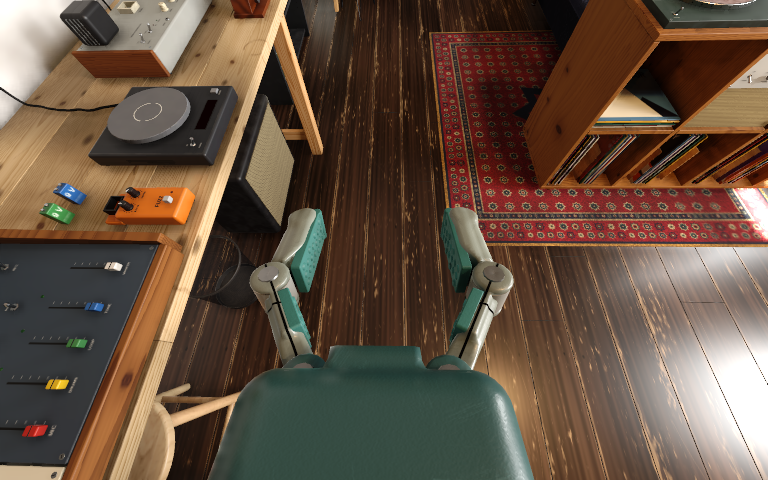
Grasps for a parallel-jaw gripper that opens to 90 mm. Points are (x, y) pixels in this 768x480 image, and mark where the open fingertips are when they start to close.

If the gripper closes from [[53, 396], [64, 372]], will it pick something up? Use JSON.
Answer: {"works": true}

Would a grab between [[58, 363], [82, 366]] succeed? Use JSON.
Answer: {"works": false, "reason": "misses"}

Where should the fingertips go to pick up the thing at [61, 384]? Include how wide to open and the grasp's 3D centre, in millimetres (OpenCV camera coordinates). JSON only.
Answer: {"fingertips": [[54, 397], [67, 371]], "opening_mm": 34, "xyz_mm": [-465, 207, 401]}

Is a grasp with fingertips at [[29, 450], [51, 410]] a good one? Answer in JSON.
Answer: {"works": true}

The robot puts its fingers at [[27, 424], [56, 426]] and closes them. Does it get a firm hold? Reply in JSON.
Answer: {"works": true}

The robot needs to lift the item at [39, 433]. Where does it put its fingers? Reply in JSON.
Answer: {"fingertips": [[32, 445], [46, 414]]}

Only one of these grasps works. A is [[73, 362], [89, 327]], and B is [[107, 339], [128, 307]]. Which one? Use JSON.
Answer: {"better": "A", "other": "misses"}

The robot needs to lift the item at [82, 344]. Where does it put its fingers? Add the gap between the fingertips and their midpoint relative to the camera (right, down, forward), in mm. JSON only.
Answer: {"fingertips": [[75, 355], [85, 332]], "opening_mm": 33, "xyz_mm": [-463, 159, 425]}

